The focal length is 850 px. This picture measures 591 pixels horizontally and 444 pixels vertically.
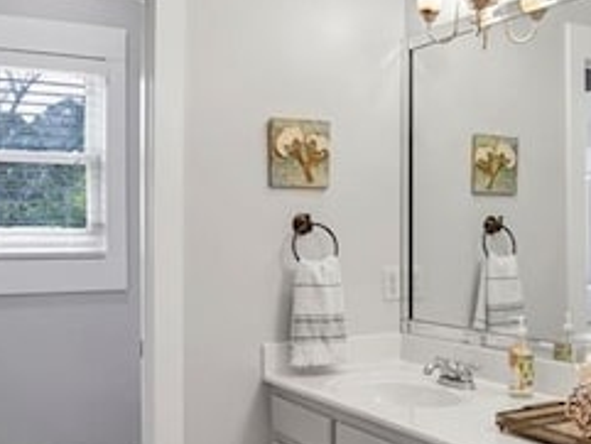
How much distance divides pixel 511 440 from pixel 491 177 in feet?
3.34

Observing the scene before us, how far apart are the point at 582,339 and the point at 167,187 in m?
1.33

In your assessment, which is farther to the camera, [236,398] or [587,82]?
[236,398]

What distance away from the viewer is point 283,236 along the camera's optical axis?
289 cm

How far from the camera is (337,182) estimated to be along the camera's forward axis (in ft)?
9.76

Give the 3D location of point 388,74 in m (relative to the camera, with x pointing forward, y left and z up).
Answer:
(3.07, -0.34, 0.53)

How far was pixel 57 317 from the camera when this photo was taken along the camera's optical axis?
3855 mm

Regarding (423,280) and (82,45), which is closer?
(423,280)

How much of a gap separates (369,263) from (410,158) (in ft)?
1.35

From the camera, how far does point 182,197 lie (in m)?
2.73

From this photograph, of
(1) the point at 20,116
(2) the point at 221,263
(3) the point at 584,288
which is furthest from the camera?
(1) the point at 20,116

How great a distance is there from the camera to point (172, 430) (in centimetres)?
271

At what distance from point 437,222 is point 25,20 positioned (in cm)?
202

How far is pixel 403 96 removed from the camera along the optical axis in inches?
121

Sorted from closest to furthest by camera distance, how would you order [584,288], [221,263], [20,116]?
[584,288] < [221,263] < [20,116]

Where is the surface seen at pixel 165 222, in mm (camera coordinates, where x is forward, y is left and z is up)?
(2694, 400, -2)

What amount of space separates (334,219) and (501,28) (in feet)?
2.80

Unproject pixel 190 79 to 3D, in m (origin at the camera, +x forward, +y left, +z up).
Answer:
(2.75, 0.33, 0.45)

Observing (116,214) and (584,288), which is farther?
(116,214)

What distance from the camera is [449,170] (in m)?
2.87

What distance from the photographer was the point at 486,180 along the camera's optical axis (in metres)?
2.72

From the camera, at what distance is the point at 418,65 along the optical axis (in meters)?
3.03

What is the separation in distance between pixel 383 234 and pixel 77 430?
1.78 m
